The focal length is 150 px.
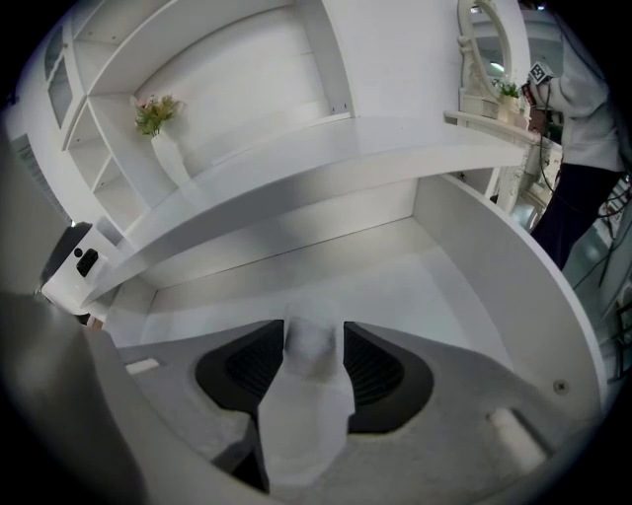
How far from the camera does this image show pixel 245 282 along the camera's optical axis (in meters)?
0.195

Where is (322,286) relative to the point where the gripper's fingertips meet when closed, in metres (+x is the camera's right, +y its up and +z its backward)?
(0.018, 0.012, -0.058)

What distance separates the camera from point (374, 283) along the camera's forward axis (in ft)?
0.492

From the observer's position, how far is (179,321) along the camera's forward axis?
17.6 cm

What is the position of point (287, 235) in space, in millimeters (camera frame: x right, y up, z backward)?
(-32, 20, -193)

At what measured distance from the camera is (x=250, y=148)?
0.326 m

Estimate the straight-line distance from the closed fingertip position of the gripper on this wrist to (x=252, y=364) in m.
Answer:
0.050

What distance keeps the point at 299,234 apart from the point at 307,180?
136mm

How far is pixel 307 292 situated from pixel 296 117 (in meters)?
0.589

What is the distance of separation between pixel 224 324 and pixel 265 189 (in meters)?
0.178

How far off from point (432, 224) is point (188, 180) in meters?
0.706

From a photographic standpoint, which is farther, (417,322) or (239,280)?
(239,280)

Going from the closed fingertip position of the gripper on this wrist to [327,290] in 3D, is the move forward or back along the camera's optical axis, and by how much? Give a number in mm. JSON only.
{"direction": "forward", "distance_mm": 53}

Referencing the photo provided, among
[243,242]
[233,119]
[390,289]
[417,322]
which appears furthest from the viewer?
[233,119]

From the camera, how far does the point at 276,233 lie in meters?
0.189

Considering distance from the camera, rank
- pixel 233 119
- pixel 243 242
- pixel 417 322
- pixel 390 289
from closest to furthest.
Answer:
pixel 417 322 < pixel 390 289 < pixel 243 242 < pixel 233 119

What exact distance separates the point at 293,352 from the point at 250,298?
0.107m

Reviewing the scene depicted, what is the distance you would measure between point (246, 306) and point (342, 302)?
4.56 inches

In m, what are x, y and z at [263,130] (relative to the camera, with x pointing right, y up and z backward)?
(-0.180, 0.439, -0.446)

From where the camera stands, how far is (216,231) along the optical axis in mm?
71

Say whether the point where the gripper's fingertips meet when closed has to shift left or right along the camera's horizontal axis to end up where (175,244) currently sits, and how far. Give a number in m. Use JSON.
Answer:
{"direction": "left", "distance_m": 0.076}

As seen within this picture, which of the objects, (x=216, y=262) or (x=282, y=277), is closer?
(x=282, y=277)

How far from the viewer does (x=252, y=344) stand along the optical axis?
0.206ft

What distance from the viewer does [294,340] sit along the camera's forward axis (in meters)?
0.093

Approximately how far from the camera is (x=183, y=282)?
0.230 m

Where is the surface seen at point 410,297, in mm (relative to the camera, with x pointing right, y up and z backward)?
(97, -47, -130)
